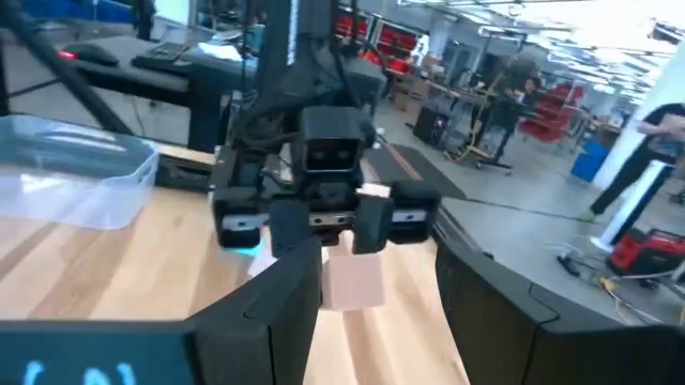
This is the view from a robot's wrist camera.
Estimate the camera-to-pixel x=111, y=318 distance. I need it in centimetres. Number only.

33.7

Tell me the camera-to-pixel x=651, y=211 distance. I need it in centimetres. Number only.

381.4

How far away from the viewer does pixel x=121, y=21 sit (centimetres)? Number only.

381.9

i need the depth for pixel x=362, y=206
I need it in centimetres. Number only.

27.8

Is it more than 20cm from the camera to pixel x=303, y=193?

yep

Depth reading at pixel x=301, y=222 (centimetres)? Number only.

26.3

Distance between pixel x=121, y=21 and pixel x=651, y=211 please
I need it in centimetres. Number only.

621.6

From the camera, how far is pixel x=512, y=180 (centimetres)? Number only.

491.5

